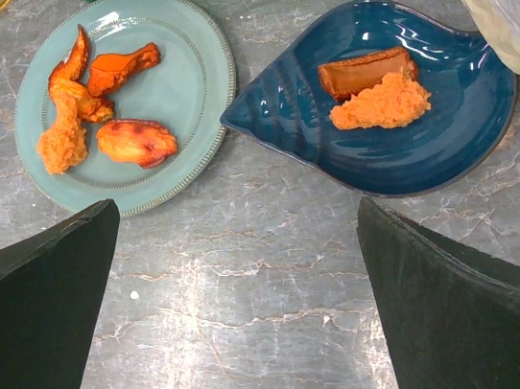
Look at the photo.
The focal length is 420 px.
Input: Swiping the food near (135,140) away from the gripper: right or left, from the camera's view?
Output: left
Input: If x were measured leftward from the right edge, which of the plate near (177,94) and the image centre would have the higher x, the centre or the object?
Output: the object
